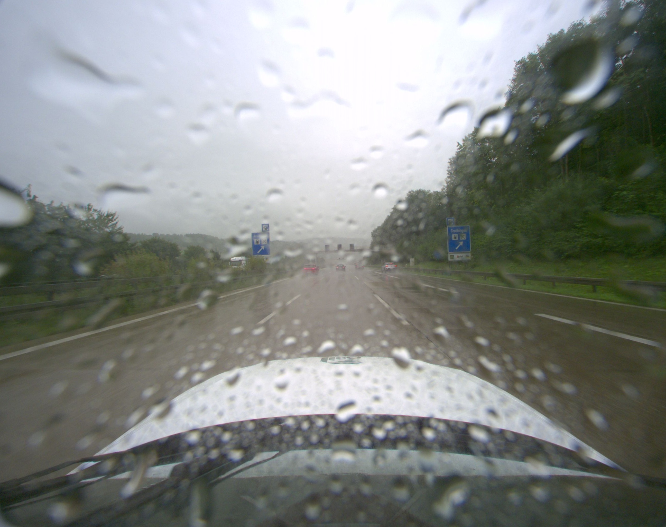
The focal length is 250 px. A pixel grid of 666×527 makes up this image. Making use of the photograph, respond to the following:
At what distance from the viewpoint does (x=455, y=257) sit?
2650 centimetres

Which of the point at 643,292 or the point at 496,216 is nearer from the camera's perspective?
the point at 643,292

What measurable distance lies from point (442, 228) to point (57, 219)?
4070 cm

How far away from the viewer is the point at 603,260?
14.0m

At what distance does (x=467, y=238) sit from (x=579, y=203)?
35.5 feet

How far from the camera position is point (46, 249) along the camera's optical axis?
86.0 feet

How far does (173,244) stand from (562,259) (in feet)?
174

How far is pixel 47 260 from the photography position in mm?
27077

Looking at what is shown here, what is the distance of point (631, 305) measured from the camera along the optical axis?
8297 millimetres

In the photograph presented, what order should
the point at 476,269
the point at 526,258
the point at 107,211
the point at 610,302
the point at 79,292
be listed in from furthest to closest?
the point at 107,211, the point at 476,269, the point at 526,258, the point at 610,302, the point at 79,292

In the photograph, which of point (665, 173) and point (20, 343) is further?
point (665, 173)

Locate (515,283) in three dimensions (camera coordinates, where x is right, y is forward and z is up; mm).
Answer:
(10930, 15343, -1283)

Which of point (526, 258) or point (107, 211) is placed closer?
point (526, 258)

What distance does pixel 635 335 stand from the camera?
5.02 meters

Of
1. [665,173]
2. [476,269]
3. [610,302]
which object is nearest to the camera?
[610,302]

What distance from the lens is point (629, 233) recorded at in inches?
512

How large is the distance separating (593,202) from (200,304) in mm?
22224

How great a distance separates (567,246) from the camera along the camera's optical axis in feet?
51.5

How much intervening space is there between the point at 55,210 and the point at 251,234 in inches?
864

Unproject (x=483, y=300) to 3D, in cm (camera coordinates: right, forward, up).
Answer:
(1494, 2546, -384)

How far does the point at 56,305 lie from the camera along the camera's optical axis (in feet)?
20.6

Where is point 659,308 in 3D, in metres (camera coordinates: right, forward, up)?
(9.75, 7.56, -1.40)

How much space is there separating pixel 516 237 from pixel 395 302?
1702 cm
